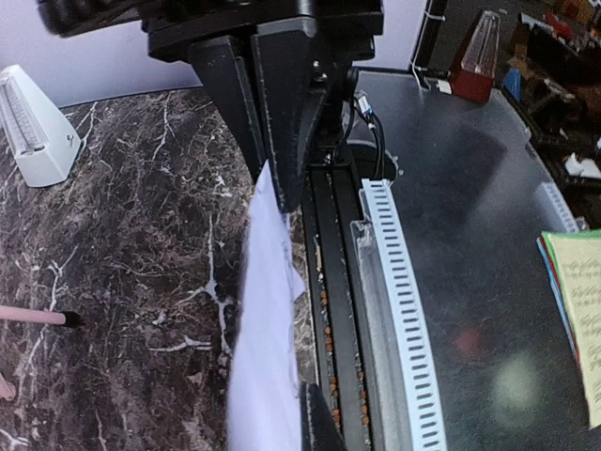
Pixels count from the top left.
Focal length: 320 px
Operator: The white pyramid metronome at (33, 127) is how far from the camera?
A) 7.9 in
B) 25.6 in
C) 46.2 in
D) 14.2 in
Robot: D)
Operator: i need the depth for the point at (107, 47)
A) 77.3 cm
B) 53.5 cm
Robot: B)
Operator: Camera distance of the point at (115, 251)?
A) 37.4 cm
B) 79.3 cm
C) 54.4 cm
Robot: A)
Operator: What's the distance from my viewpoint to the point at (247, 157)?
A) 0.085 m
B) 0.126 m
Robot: B)
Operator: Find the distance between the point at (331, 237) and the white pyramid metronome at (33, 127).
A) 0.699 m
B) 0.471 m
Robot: B)
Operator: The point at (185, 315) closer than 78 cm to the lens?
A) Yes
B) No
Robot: A)
